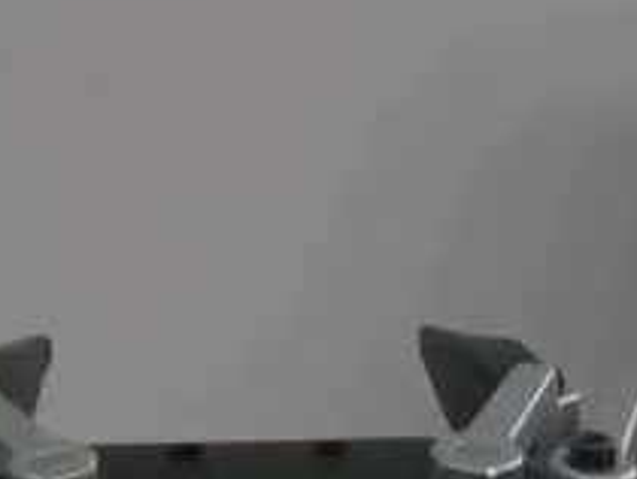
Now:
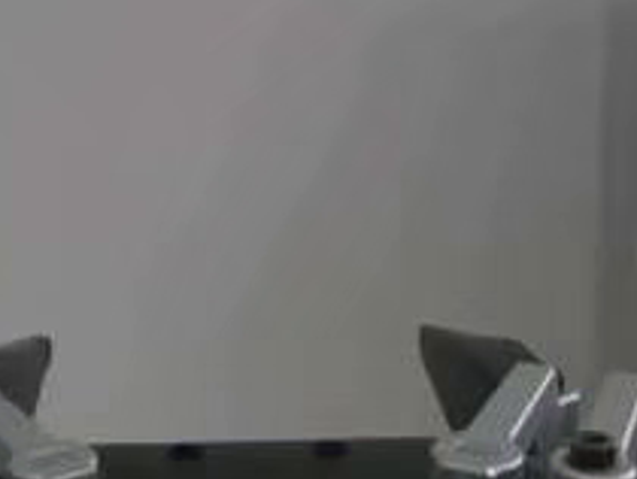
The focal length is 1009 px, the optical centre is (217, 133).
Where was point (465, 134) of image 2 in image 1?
[579, 258]
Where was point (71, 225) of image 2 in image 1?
[166, 378]
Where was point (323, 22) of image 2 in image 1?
[423, 147]
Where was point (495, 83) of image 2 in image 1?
[608, 201]
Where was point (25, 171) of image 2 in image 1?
[117, 321]
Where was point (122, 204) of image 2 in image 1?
[220, 352]
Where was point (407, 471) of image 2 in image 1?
on the gripper
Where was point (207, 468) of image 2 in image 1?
on the gripper
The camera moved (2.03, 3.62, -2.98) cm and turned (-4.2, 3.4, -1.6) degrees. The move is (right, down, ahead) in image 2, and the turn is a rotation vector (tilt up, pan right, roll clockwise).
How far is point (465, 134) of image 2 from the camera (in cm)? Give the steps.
In image 1: (579, 258)
Lens distortion: small
With the camera's turn undone = (579, 258) rotated by (4.2, -3.4, 1.6) degrees = (508, 191)
Shift in y = 191 − 134 = 57 px
Pixels from centre = 191 − 133 = 58 px
Depth = (focal length × move down − pixels from centre × move ahead) / shift = (1009 × 3.62 − 58 × (-2.98)) / 57 = (3652.58 − (-172.84)) / 57 = 3825.42 / 57 = 67.1 cm
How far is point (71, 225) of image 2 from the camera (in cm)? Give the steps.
In image 1: (166, 378)
Lens distortion: small
With the camera's turn undone = (166, 378) rotated by (4.2, -3.4, 1.6) degrees = (101, 300)
Shift in y = 300 − 225 = 75 px
Pixels from centre = 300 − 133 = 167 px
Depth = (focal length × move down − pixels from centre × move ahead) / shift = (1009 × 3.62 − 167 × (-2.98)) / 75 = (3652.58 − (-497.66)) / 75 = 4150.24 / 75 = 55.3 cm
